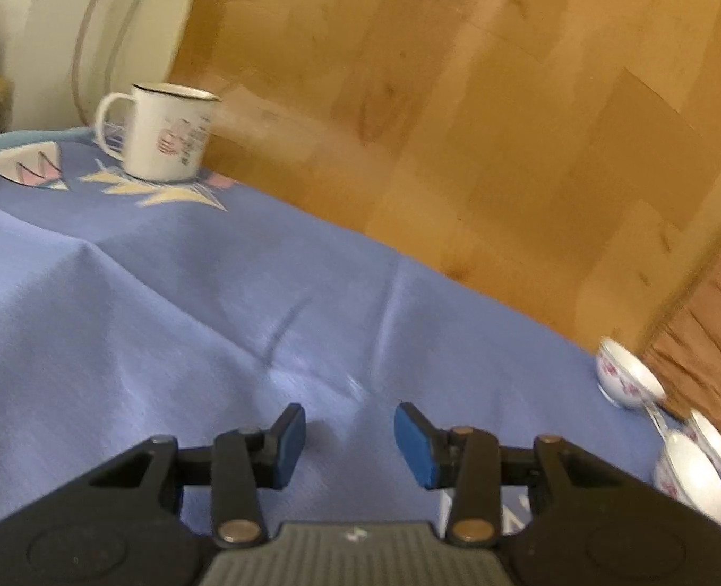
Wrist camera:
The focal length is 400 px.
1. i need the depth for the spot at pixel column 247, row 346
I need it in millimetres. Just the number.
187
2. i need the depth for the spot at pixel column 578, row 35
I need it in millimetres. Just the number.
305
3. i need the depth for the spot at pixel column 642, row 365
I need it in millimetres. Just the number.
338
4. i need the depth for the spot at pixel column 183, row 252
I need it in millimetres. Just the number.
224
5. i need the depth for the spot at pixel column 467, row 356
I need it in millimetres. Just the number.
265
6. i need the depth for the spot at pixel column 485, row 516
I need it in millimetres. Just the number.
60
